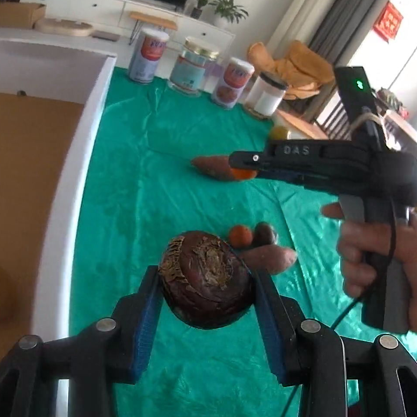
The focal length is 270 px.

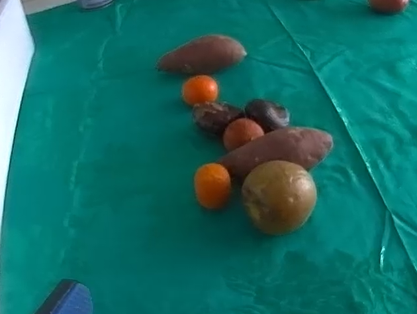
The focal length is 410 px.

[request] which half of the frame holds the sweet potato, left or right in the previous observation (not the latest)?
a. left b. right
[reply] b. right
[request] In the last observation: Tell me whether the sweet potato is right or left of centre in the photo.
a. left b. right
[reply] b. right
